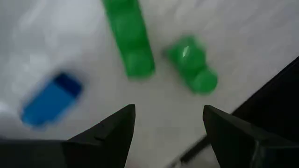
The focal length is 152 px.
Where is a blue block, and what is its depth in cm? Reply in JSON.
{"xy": [49, 100], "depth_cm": 13.4}
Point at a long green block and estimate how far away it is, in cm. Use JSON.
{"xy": [128, 39], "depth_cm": 12.6}
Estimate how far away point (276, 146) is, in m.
0.05
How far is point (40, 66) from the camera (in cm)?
15.1
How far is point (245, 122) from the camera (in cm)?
7.5
